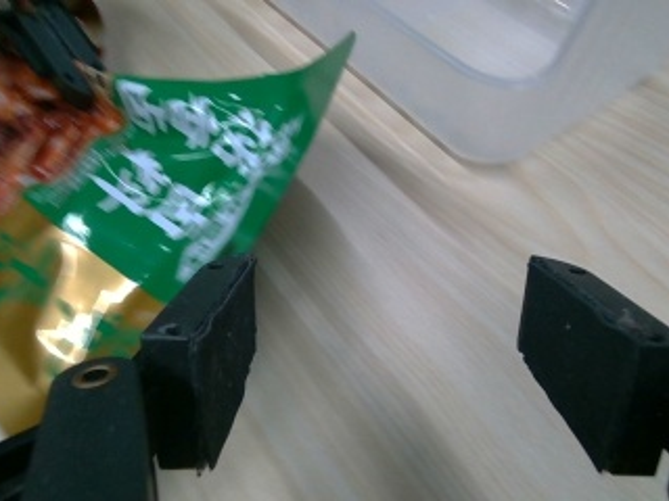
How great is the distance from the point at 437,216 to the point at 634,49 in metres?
0.104

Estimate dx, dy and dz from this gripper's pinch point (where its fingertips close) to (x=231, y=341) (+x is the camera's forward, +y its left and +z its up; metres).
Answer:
(-0.031, 0.030, -0.008)

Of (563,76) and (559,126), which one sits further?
(559,126)

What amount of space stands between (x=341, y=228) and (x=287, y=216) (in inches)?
0.93

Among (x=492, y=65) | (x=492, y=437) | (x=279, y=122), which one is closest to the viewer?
(x=492, y=437)

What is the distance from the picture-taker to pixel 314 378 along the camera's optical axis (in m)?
0.151

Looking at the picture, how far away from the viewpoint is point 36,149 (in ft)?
0.649

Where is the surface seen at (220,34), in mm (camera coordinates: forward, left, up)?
(259, 65, 123)

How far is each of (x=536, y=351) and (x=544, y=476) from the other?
0.064 metres

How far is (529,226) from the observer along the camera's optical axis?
7.02 inches

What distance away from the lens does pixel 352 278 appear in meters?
0.170

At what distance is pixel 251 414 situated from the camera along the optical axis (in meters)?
0.146

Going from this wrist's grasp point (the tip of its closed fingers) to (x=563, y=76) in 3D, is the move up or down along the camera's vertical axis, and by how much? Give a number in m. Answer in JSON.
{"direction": "up", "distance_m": 0.068}

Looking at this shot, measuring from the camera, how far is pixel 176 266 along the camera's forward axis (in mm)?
159

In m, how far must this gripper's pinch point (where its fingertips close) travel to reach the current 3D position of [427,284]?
0.060

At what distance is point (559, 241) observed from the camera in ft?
0.571

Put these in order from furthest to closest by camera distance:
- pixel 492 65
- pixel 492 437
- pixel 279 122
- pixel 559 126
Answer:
pixel 492 65
pixel 559 126
pixel 279 122
pixel 492 437

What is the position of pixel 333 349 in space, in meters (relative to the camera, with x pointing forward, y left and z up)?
(0.156, 0.000, -0.034)

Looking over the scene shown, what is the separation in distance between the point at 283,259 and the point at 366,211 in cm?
4.0

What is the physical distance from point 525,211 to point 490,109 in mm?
47

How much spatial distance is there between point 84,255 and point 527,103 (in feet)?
0.545

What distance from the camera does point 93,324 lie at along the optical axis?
0.156m

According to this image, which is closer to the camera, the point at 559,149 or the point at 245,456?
the point at 245,456

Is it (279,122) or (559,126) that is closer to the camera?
(279,122)

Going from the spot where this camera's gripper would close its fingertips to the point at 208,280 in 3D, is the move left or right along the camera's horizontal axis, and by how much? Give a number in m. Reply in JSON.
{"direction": "left", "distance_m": 0.035}

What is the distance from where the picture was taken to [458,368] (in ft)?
0.492

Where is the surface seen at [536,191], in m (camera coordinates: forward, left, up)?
(0.187, -0.084, 0.025)
